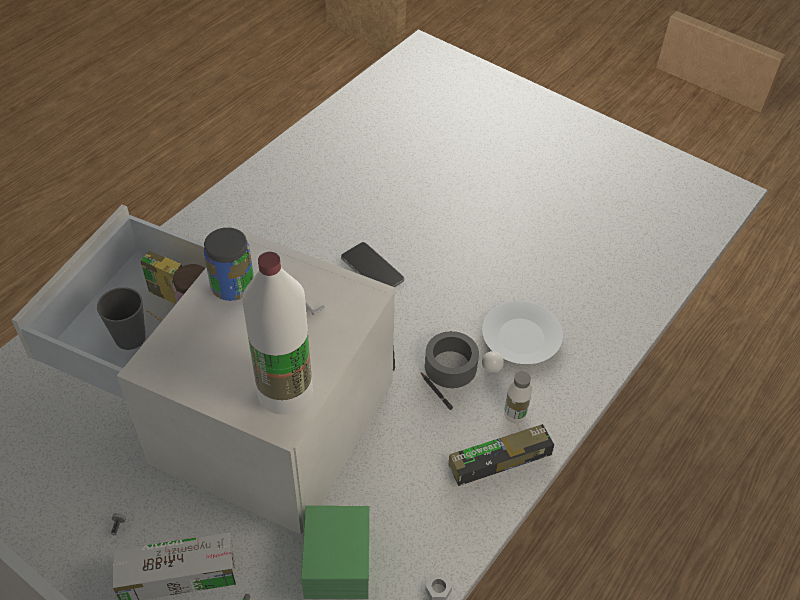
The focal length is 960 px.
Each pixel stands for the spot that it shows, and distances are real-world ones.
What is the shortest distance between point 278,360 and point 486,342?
639mm

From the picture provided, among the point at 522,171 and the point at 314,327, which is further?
the point at 522,171

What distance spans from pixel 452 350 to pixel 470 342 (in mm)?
56

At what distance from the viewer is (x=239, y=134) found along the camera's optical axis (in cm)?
329.9

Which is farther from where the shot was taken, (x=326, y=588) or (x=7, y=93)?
(x=7, y=93)

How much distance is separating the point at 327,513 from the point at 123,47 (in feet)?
8.41

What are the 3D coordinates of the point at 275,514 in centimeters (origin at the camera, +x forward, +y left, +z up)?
(165.1, 21.5, -37.1)

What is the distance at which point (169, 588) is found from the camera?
156.8 centimetres

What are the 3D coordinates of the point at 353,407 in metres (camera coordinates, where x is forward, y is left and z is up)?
(1.678, 0.082, -0.189)

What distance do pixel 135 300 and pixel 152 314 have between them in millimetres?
75

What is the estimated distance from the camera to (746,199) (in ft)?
7.33

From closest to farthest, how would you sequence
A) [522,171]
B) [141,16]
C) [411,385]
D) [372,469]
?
[372,469] < [411,385] < [522,171] < [141,16]

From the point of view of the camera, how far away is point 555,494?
7.980 feet

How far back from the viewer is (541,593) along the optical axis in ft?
7.42

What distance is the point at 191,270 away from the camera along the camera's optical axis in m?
1.72

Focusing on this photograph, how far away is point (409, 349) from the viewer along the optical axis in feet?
6.33

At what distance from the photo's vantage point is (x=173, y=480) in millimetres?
1727
